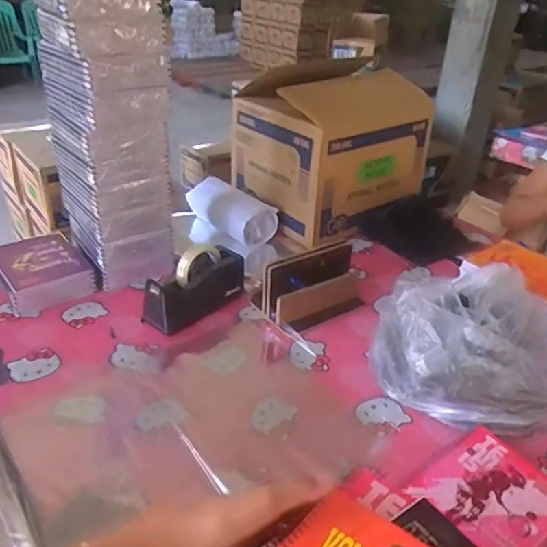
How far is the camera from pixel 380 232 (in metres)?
1.34

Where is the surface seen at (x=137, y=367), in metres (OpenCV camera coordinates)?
(-0.236, 0.162, 0.894)

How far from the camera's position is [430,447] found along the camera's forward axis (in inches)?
29.10

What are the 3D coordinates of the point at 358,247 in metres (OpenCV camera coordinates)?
(0.217, -0.067, 1.312)

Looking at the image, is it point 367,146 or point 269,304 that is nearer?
point 269,304

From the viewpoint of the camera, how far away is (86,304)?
103.1 centimetres

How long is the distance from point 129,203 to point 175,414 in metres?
0.45

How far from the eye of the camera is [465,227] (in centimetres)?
141.5

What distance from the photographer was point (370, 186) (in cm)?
133.8

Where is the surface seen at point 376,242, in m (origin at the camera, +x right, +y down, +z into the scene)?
(0.269, -0.081, 1.342)

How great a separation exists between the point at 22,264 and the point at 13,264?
16 mm

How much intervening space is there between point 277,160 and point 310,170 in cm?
14.6

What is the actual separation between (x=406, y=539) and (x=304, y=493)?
0.290ft

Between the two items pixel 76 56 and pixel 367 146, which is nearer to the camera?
pixel 76 56

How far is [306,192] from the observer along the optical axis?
1221 mm

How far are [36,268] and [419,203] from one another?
0.91 m

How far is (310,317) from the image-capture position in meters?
1.01

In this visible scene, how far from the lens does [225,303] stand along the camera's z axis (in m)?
1.04

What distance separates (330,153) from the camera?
117.7 centimetres

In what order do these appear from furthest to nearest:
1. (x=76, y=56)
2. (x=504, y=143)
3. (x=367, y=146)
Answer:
1. (x=504, y=143)
2. (x=367, y=146)
3. (x=76, y=56)

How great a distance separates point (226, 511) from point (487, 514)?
404 millimetres

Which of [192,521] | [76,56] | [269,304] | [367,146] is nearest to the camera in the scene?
[192,521]

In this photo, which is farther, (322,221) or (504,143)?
(504,143)
